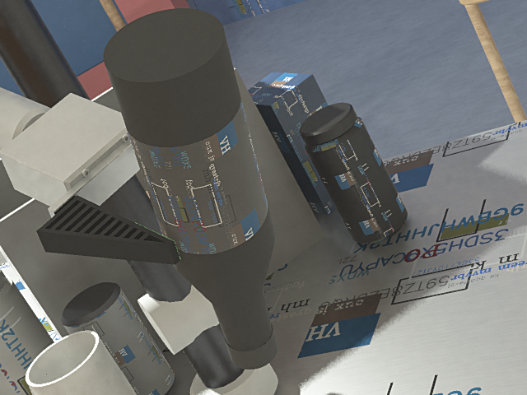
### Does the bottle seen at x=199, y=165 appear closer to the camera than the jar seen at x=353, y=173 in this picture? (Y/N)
Y

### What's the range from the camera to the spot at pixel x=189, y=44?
56.5 centimeters

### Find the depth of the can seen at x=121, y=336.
114.2 centimeters

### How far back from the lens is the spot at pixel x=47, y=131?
70.4 centimeters

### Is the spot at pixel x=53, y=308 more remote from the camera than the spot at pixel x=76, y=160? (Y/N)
Y

